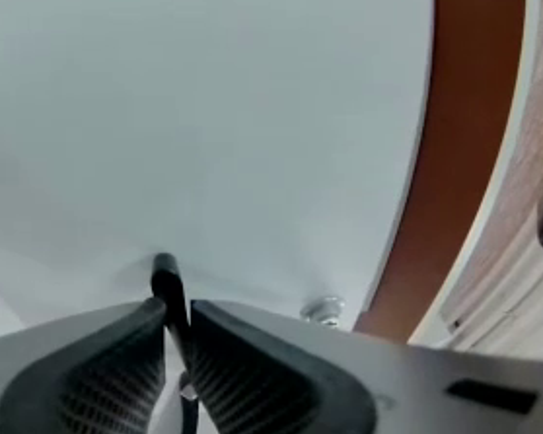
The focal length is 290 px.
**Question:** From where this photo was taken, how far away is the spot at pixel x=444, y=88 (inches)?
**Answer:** 6.6 inches

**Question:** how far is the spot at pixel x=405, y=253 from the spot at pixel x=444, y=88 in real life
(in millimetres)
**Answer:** 133 millimetres

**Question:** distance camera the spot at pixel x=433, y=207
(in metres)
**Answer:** 0.208 metres

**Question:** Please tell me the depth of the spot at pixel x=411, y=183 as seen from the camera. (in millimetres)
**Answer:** 226 millimetres

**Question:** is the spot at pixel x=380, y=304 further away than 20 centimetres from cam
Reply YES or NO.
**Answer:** YES

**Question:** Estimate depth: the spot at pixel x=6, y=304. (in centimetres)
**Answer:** 19.8 centimetres

